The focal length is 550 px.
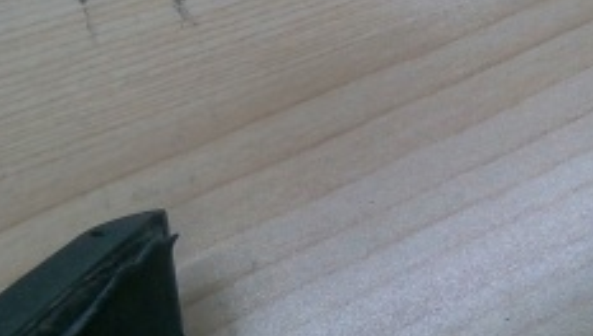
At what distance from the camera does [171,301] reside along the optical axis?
3.42 inches

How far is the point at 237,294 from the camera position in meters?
0.10

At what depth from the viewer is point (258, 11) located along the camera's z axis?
13.6cm

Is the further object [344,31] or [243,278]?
[344,31]

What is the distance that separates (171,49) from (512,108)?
0.254 feet

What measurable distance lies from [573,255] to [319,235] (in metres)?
0.05

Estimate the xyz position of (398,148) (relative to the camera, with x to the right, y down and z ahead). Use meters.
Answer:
(0.021, -0.004, 0.111)

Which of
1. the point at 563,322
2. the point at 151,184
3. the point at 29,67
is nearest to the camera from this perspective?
the point at 563,322

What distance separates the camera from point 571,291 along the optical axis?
9.2cm

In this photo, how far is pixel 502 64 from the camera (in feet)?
0.39

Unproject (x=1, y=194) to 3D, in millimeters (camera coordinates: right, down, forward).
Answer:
(-58, 6, 120)

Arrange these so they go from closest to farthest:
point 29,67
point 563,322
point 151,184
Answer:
point 563,322, point 151,184, point 29,67

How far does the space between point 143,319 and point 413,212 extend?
0.168 feet

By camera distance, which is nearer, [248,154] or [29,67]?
[248,154]

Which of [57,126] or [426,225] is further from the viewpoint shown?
[57,126]

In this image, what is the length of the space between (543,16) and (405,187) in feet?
0.18

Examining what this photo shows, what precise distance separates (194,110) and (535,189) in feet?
0.24

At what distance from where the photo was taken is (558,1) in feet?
0.41

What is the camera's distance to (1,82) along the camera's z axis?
135 millimetres

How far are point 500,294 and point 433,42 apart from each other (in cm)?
6.0

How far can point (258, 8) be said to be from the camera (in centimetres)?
13.6

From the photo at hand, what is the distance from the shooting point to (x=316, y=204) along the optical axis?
0.354 feet

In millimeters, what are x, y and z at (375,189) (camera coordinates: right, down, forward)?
(16, 4, 107)
